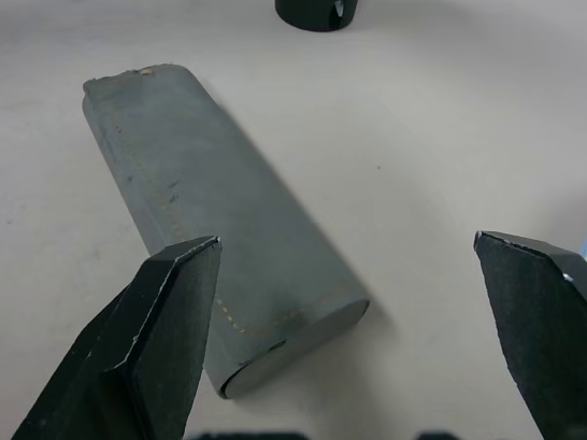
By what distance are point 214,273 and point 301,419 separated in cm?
5.6

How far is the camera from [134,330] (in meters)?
0.06

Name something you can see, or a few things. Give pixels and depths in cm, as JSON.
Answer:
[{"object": "case", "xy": [223, 195], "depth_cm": 15.0}]

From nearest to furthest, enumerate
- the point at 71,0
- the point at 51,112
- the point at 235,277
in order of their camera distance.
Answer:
the point at 235,277 → the point at 51,112 → the point at 71,0

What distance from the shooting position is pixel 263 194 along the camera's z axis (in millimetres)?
154

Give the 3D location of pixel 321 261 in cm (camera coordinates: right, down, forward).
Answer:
(0.9, 1.3, 13.6)

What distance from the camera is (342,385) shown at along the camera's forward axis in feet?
0.46

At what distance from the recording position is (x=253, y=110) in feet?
0.71

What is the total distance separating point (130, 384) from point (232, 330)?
0.06 meters

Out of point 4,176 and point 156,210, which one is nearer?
point 156,210

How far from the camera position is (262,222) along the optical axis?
145mm

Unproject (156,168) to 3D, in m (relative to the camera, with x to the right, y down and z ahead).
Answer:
(-0.049, -0.019, 0.153)

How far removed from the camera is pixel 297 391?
13.7 centimetres

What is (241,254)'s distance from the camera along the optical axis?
135 mm

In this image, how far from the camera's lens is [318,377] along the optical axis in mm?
140

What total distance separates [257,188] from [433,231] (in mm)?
79

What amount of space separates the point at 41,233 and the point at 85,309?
0.04 meters
